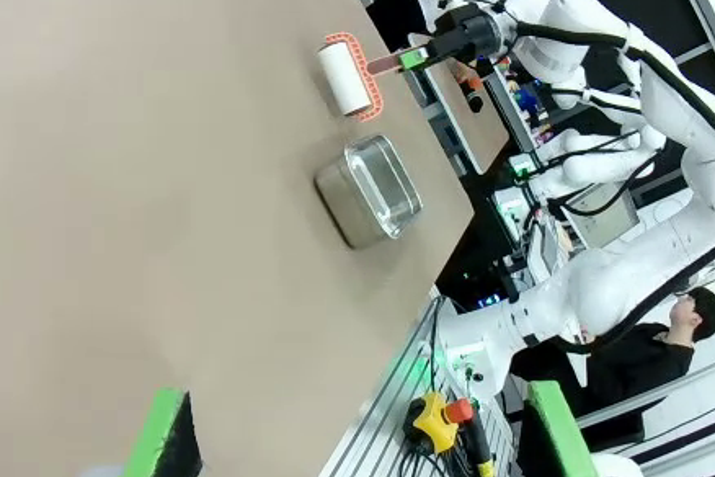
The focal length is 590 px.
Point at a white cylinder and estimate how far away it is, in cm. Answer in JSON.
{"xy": [337, 56], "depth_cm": 82.5}
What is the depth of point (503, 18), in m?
0.905
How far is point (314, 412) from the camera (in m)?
0.523
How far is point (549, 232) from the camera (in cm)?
275.9
